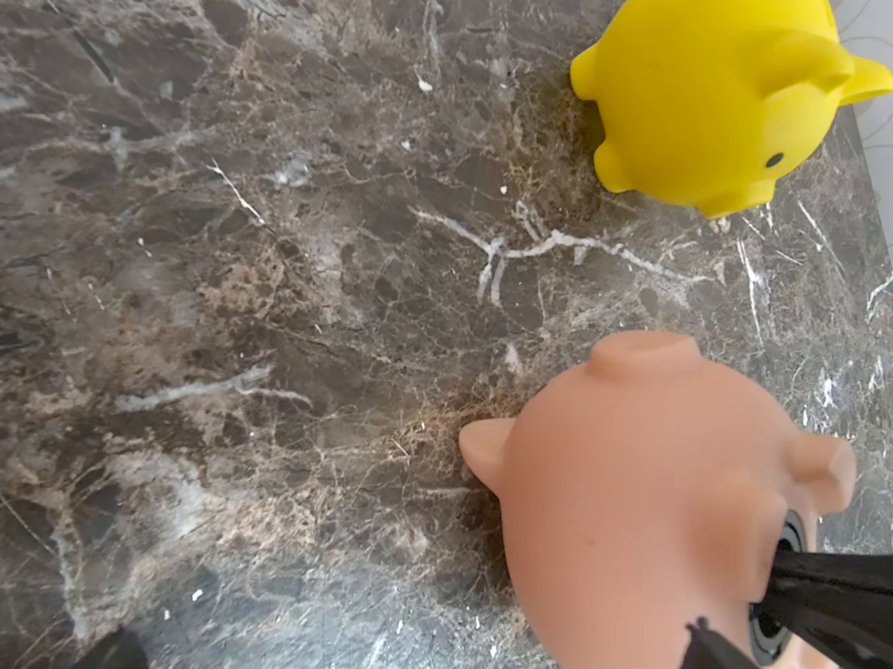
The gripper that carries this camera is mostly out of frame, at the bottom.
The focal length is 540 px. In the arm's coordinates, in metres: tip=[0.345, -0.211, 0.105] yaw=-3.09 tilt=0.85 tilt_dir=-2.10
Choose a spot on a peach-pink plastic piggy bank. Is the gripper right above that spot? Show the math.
Peach-pink plastic piggy bank: at (655, 473)
Going straight down, the gripper lands at: (254, 582)
Gap right in the image ≈ 0.091 m
Gap up in the image ≈ 0.031 m
Image right, in the arm's axes = (cos(yaw), sin(yaw)) = (cos(-3.09), sin(-3.09)) = (-0.999, -0.052)
Image up, in the arm's axes = (-sin(yaw), cos(yaw)) = (0.052, -0.999)
Move = gap right * image right + gap up * image up = 0.091 * (-0.999, -0.052) + 0.031 * (0.052, -0.999) = (-0.089, -0.036) m
New position = tip + move = (0.345, -0.211) + (-0.089, -0.036) = (0.256, -0.247) m
Distance to move = sqrt((-0.089)^2 + (-0.036)^2) = 0.096 m
Lined up (within 0.02 m)? 0.096 >= 0.02, so no
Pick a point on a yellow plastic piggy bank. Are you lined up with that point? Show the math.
Yellow plastic piggy bank: at (719, 73)
Going straight down, the gripper lands at: (254, 582)
Gap right in the image ≈ 0.168 m
Gap up in the image ≈ 0.192 m
Image right, in the arm's axes = (cos(yaw), sin(yaw)) = (cos(-3.09), sin(-3.09)) = (-0.999, -0.052)
Image up, in the arm's axes = (-sin(yaw), cos(yaw)) = (0.052, -0.999)
Move = gap right * image right + gap up * image up = 0.168 * (-0.999, -0.052) + 0.192 * (0.052, -0.999) = (-0.158, -0.201) m
New position = tip + move = (0.345, -0.211) + (-0.158, -0.201) = (0.187, -0.412) m
Distance to move = sqrt((-0.158)^2 + (-0.201)^2) = 0.256 m
Lined up (within 0.02 m)? 0.256 >= 0.02, so no
